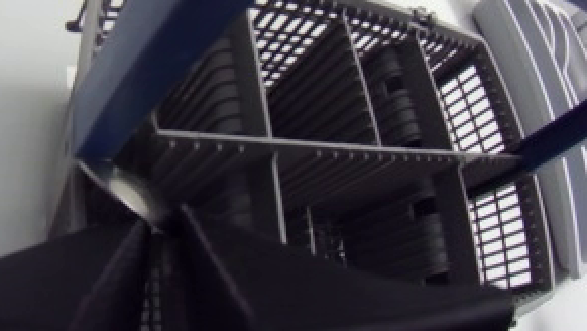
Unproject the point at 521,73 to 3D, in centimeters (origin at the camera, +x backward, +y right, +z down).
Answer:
(-47.1, 26.7, -9.1)

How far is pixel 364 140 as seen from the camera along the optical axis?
0.605 ft

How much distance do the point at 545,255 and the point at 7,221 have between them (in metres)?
0.272

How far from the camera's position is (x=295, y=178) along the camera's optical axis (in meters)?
0.175

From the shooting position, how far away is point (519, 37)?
1.520ft

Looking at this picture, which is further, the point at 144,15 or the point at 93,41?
the point at 93,41

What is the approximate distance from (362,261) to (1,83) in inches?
8.56

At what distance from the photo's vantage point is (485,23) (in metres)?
0.510

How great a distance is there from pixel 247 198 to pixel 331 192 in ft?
0.195

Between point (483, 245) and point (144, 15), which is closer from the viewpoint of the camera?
point (144, 15)

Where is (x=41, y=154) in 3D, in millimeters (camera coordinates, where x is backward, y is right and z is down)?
(-207, -127, -3)

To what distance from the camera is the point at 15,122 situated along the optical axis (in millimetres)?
204

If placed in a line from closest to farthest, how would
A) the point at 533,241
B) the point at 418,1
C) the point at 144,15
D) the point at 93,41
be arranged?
the point at 144,15
the point at 93,41
the point at 533,241
the point at 418,1

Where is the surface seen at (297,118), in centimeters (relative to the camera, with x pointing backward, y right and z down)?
(-21.9, 0.2, -2.2)

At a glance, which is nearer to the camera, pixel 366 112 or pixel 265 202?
pixel 265 202

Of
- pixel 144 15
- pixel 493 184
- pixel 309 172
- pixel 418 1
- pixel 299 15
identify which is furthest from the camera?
pixel 418 1

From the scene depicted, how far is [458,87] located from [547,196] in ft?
0.926

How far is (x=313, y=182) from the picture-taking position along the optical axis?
0.183 meters

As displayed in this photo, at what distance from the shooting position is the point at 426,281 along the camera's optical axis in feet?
0.690

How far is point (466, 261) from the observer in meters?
0.194

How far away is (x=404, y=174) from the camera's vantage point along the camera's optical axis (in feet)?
0.648

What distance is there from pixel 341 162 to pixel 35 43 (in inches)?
7.29

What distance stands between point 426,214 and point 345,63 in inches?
3.21
